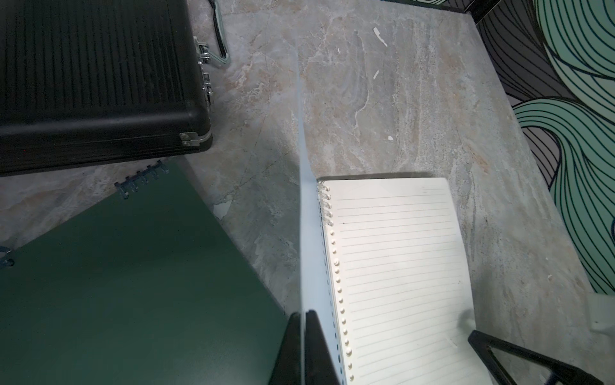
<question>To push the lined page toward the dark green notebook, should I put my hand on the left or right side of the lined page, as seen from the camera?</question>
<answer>right</answer>
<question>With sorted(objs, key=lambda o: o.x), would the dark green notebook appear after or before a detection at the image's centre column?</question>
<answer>before</answer>
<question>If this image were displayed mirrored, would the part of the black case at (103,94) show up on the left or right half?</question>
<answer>right</answer>
